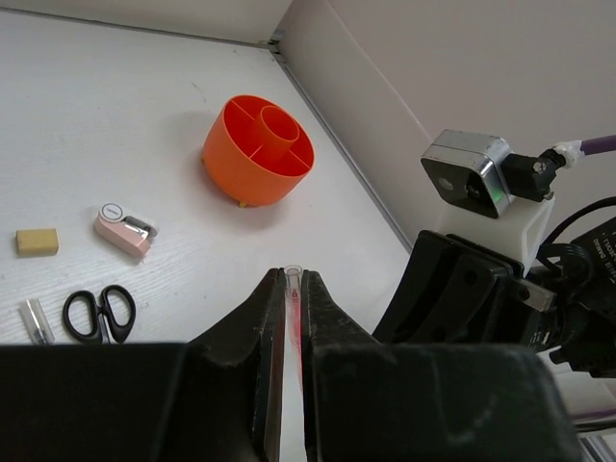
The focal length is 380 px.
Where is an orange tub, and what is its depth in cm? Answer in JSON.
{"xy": [234, 170], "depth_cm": 49.9}
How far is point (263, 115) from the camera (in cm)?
51.1
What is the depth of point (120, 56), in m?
0.571
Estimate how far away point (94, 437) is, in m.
0.029
